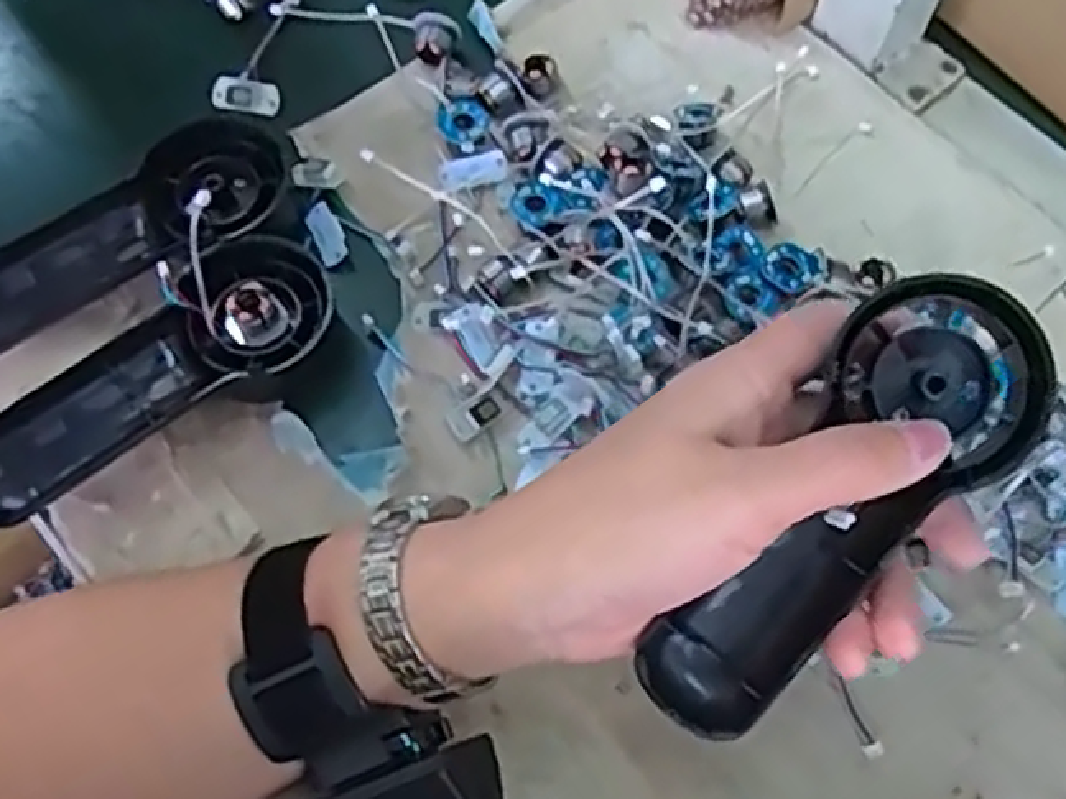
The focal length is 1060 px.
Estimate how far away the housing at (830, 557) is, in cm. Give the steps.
Endpoints: (1002, 288), (700, 738)
True span ~ 16.0 cm
Span in the image = sqrt((1002 - 700)**2 + (738 - 288)**2) = 542 px
Distance = focal length * true span / span in the image = 1060 * 16.0 / 542 = 31.3 cm
